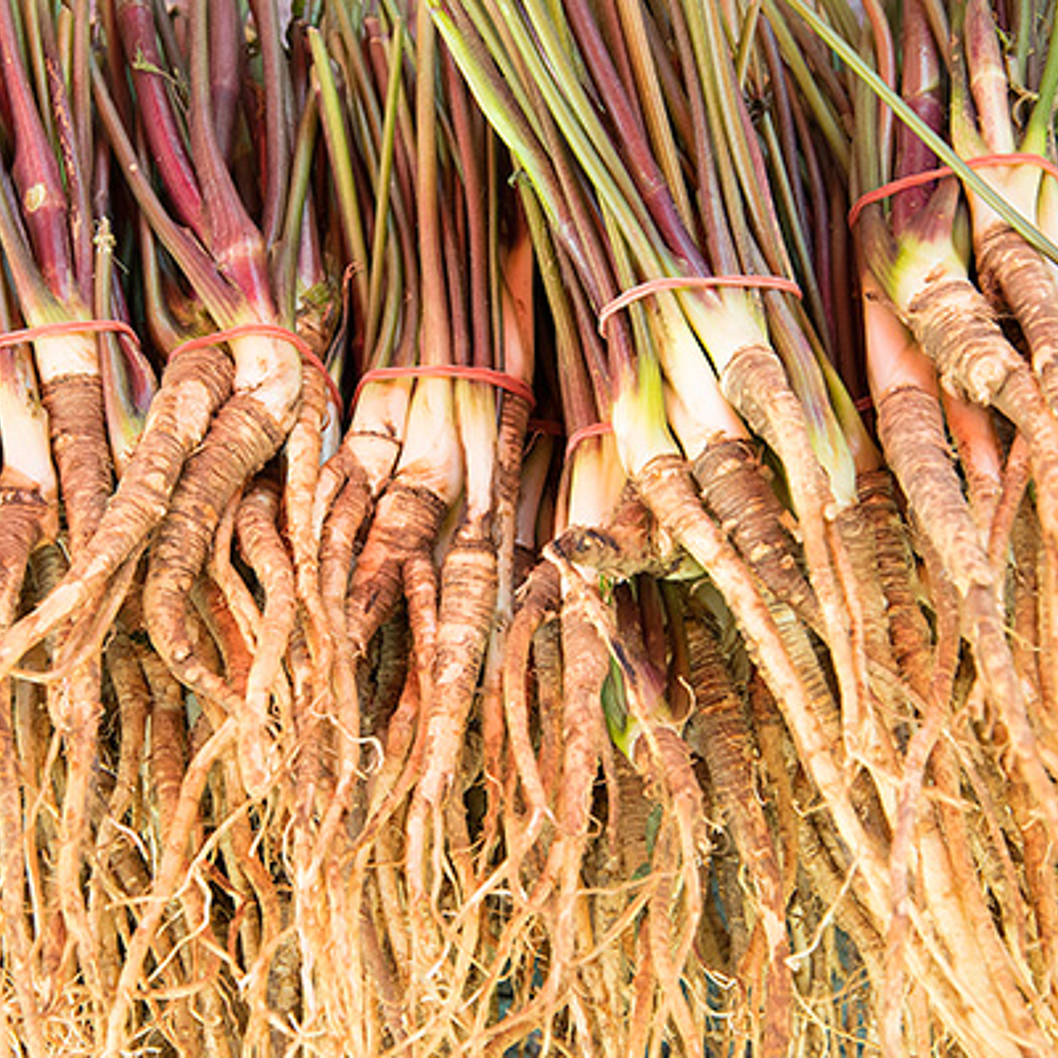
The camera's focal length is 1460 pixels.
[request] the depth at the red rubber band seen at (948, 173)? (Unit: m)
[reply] 0.459
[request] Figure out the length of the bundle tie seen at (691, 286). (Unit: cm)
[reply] 6.1
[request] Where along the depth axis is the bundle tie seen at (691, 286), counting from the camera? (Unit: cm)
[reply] 44.7
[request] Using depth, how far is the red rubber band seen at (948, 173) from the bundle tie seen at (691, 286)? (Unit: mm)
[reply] 92
